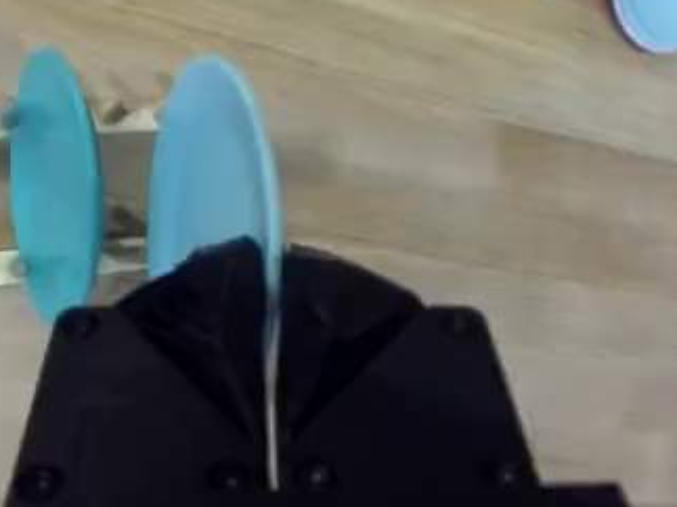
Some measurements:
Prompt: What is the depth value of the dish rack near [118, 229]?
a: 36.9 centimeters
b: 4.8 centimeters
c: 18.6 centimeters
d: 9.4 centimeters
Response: a: 36.9 centimeters

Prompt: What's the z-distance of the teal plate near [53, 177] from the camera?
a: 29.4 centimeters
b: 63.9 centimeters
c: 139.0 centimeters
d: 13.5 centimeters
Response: a: 29.4 centimeters

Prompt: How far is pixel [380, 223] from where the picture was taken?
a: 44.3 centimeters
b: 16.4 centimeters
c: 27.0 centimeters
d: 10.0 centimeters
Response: a: 44.3 centimeters

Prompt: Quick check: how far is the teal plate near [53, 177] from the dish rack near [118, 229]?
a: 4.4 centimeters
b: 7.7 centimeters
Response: b: 7.7 centimeters

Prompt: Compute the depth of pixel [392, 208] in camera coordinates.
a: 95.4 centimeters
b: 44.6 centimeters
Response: b: 44.6 centimeters

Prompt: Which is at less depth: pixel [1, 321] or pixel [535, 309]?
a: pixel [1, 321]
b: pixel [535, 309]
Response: a: pixel [1, 321]

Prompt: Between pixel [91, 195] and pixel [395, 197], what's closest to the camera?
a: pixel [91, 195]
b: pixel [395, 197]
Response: a: pixel [91, 195]

